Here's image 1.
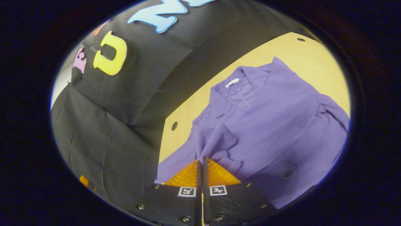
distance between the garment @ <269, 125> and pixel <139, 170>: 114 cm
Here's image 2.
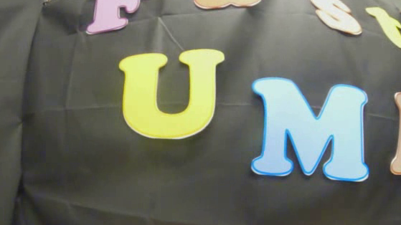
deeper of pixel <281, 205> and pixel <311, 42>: pixel <311, 42>
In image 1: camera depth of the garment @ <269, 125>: 17 cm
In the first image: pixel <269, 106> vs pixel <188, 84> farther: pixel <188, 84>
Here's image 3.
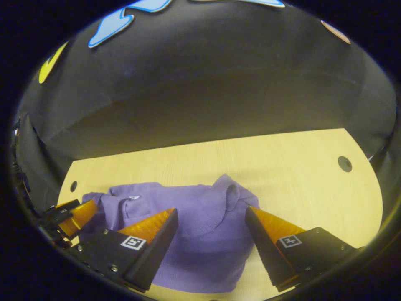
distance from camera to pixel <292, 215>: 17 cm
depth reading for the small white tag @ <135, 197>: 25 cm
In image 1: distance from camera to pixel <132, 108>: 65 cm
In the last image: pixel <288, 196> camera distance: 20 cm
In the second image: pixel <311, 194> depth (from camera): 63 cm
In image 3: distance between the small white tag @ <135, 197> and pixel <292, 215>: 32 cm
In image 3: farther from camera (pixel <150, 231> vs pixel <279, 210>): pixel <279, 210>
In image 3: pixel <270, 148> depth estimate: 30 cm
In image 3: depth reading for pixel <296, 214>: 17 cm
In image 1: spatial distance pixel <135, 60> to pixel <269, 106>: 61 cm
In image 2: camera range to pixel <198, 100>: 76 cm
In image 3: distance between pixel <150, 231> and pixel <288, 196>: 24 cm
